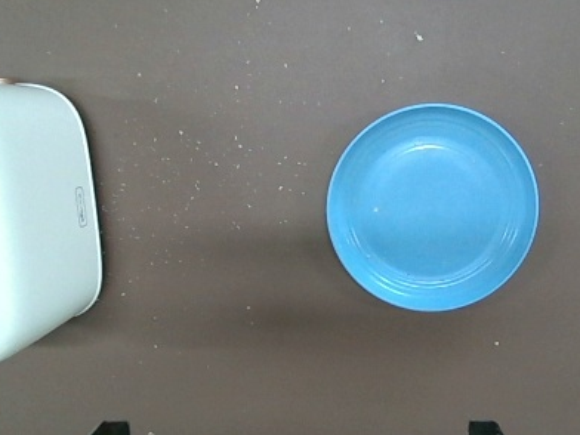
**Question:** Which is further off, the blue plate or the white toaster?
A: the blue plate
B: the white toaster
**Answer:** A

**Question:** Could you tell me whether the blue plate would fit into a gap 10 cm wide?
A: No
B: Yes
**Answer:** A

